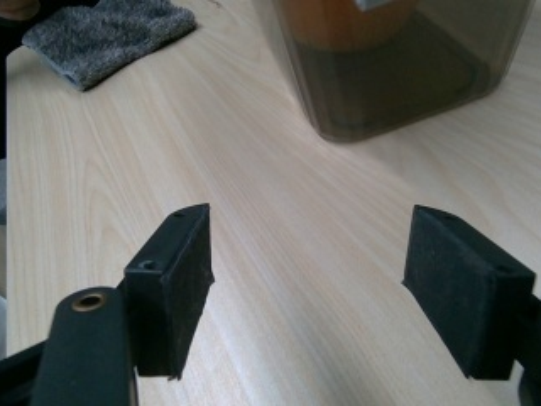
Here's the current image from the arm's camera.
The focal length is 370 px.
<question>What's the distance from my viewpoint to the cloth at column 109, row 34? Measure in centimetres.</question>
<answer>38.1 cm</answer>
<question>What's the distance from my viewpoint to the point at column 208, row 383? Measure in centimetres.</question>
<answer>16.0 cm</answer>
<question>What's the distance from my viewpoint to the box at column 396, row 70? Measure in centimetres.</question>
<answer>19.5 cm</answer>
